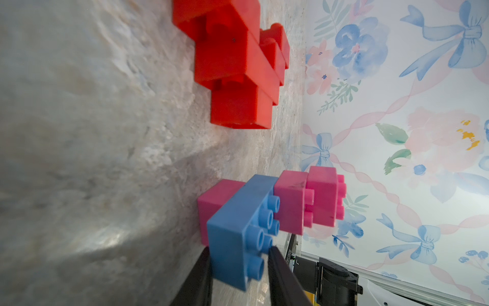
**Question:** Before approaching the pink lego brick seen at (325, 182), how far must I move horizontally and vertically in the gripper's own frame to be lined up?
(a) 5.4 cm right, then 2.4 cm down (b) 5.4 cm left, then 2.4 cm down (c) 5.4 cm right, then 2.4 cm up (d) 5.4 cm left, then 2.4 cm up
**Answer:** c

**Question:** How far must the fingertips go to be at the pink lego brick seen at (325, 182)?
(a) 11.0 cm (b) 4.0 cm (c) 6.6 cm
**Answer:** c

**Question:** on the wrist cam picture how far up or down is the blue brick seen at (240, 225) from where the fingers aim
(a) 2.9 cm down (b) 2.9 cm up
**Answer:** b

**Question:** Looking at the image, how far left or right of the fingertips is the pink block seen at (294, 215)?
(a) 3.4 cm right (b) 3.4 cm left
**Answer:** a

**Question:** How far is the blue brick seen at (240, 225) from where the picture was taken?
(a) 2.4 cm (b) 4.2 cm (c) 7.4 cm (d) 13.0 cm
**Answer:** c

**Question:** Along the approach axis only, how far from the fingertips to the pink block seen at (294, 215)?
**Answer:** 1.9 cm

